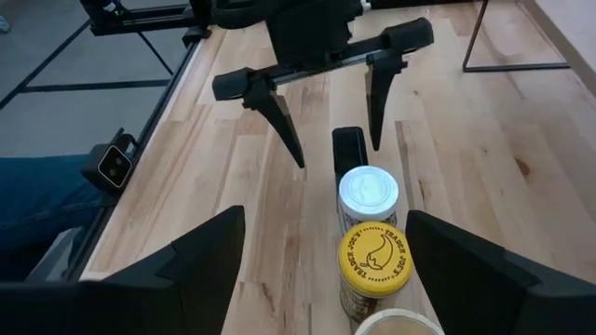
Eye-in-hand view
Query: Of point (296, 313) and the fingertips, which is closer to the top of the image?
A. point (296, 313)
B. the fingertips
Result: B
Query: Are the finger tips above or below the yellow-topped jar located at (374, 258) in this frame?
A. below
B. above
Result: B
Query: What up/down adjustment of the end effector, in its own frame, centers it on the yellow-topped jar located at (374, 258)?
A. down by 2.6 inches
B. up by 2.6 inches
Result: A
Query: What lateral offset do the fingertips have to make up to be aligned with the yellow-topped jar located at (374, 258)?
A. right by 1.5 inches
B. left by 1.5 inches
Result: A
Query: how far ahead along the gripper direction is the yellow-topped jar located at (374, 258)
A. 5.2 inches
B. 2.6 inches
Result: B
